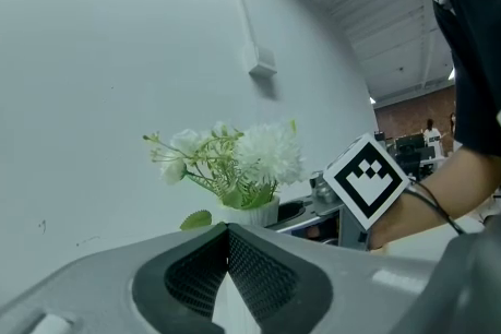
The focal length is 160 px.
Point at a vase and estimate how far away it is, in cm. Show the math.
Location: (263, 216)
Endpoints: (221, 219), (277, 210)
Apparent size = sqrt((277 - 221)**2 + (219 - 210)**2) = 57 px
Physical size ~ 6.3 cm
Depth = focal length * physical size / apparent size = 160 * 6.3 / 57 = 17.7 cm
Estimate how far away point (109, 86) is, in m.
0.247
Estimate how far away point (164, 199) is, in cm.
27.0
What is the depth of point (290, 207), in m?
0.198
